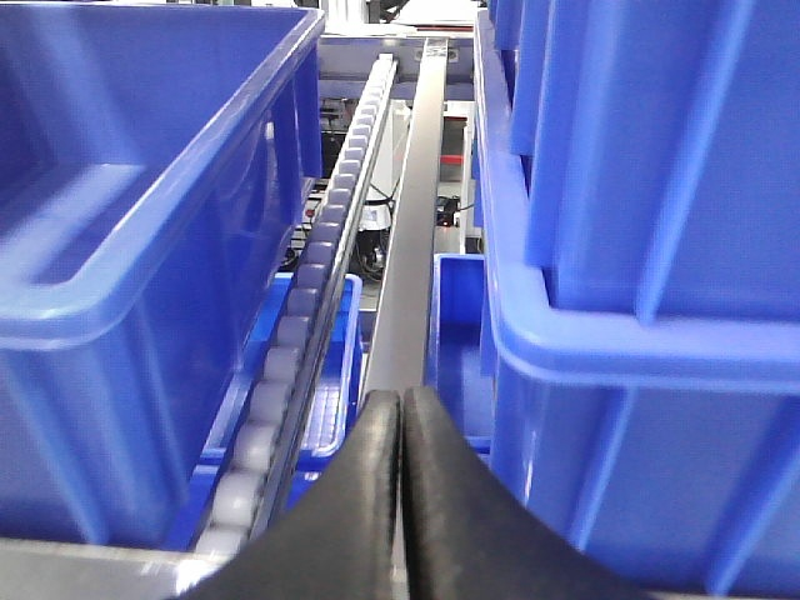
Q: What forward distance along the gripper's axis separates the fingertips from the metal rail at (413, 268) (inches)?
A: About 14.8 inches along the axis.
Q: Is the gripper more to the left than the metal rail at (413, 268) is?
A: Yes
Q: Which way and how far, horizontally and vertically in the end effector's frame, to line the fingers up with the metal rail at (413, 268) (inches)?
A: Go 0.6 inches right and 4.1 inches down.
